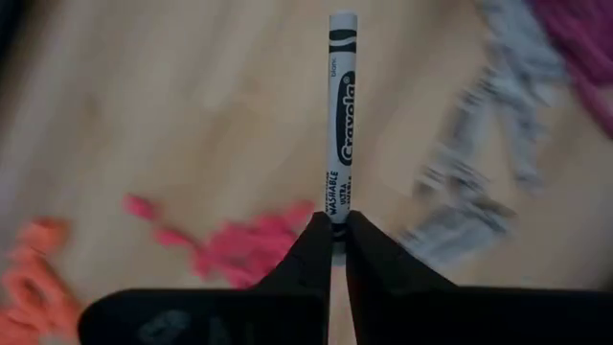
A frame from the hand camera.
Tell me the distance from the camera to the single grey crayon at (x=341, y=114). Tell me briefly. 90 mm from the camera.
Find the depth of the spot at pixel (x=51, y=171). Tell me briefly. It's roughly 227 mm from the lens.
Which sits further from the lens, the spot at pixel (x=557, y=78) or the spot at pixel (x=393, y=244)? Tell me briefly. The spot at pixel (x=557, y=78), by depth.
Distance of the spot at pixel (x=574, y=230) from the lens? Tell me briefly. That's 234 mm.
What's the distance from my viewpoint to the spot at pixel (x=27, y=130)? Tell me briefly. Approximately 224 mm.
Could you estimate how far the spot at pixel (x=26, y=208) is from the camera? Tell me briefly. Its depth is about 229 mm.
